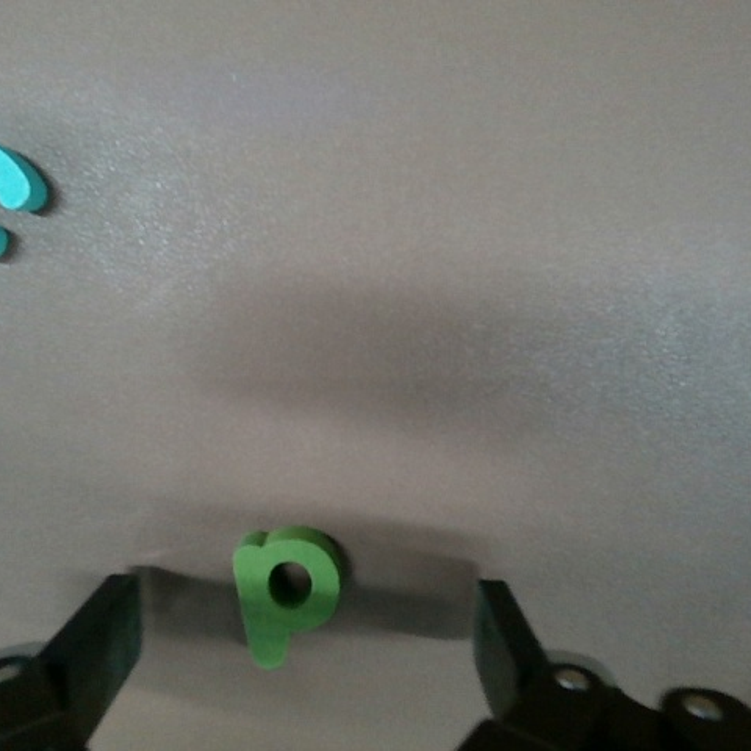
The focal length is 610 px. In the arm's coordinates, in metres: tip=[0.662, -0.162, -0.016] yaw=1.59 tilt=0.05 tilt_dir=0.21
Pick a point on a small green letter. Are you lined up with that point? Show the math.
Small green letter: at (276, 609)
Where the gripper would land: (307, 611)
Error right in the picture: about -0.006 m
Error up in the picture: about 0.011 m
Picture right, in the arm's axes = (cos(yaw), sin(yaw)) = (cos(1.59), sin(1.59)) = (-0.019, 1.000)
Picture up, in the arm's axes = (-sin(yaw), cos(yaw)) = (-1.000, -0.019)
Move = error right * picture right + error up * picture up = -0.006 * (-0.019, 1.000) + 0.011 * (-1.000, -0.019) = (-0.011, -0.006) m
Target = tip + move = (0.662, -0.162) + (-0.011, -0.006) = (0.651, -0.168) m
Distance to move = sqrt((-0.011)^2 + (-0.006)^2) = 0.013 m
Lined up (within 0.02 m)? 0.013 < 0.02, so yes
